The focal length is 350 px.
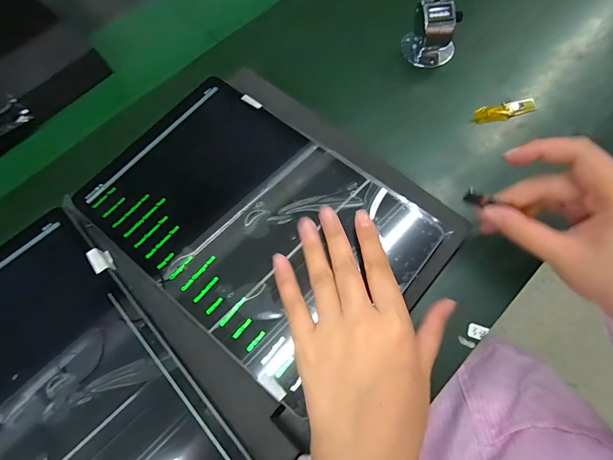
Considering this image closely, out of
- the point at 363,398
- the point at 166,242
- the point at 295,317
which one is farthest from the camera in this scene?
the point at 166,242

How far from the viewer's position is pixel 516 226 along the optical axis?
9.07 inches

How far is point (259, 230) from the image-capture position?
0.267m

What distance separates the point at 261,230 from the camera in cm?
26.8

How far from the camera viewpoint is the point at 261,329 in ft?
0.798

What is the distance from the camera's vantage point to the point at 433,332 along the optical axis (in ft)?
0.747

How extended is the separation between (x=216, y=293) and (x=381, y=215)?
136 mm

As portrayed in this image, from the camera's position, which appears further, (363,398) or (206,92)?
(206,92)

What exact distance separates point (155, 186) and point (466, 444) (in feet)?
1.168

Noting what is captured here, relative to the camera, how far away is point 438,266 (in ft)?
0.837

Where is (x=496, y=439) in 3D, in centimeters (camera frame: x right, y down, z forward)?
(17.6, 19.4, 30.9)

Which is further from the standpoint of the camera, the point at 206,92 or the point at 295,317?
the point at 206,92

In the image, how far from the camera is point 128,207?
290 millimetres

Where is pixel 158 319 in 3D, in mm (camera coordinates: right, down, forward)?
(-105, 64, 255)

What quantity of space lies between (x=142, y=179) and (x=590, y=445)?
0.453 meters

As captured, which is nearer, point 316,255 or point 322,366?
point 322,366

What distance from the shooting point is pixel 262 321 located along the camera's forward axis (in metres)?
0.245

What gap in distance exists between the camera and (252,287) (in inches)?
10.03

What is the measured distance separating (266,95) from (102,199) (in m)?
0.165

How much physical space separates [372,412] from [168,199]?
217mm

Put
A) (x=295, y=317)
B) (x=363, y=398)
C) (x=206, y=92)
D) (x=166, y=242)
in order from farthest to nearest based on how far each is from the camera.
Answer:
(x=206, y=92) → (x=166, y=242) → (x=295, y=317) → (x=363, y=398)

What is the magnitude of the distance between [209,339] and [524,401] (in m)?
0.309

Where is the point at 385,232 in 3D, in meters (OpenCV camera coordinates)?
(0.060, 0.002, 0.259)
